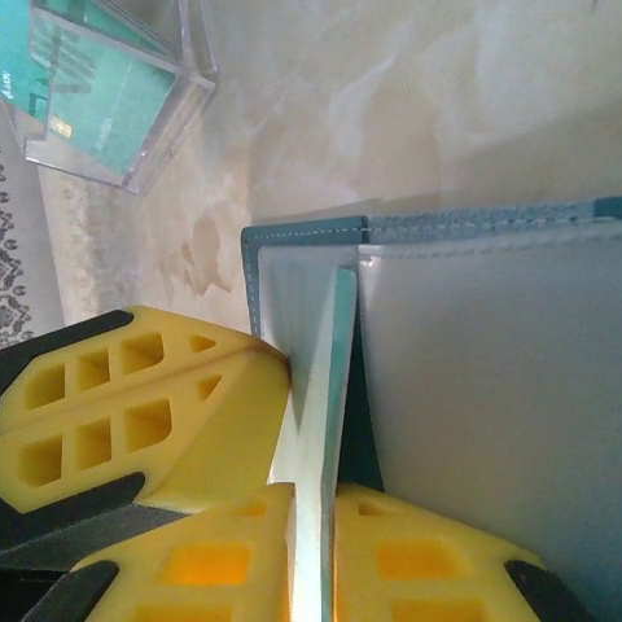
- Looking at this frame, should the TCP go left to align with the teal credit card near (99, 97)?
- Yes.
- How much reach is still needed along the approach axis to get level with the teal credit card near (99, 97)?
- ~0.11 meters.
